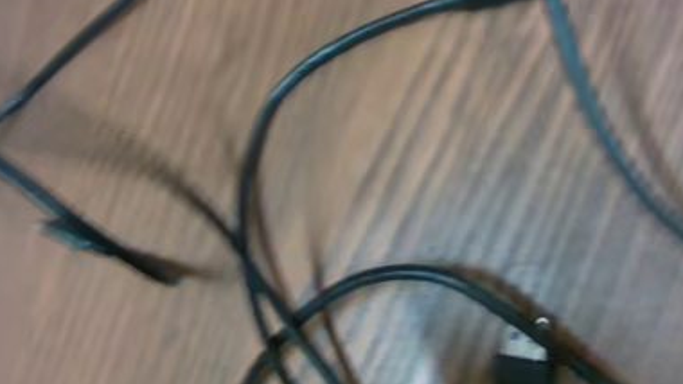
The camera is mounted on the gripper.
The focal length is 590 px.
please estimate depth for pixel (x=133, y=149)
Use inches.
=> roughly 10.5 in
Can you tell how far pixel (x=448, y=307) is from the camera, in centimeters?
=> roughly 18.6 cm
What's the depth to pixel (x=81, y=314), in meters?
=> roughly 0.266 m
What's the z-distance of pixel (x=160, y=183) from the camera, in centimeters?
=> roughly 25.6 cm
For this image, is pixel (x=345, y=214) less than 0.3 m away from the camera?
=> yes
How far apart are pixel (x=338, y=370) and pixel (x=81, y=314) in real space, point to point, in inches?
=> roughly 5.3 in
